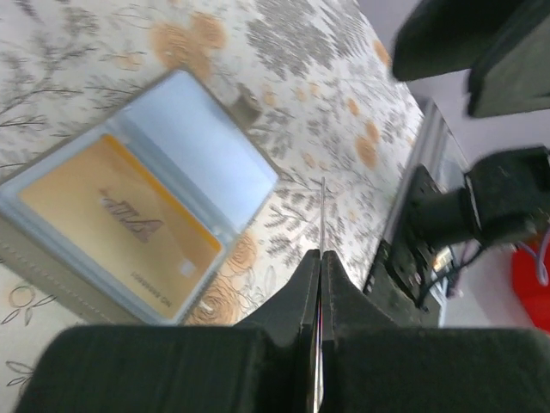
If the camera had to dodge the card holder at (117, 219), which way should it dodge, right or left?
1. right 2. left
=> 1.
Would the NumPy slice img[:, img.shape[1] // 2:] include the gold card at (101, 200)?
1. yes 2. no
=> 2.
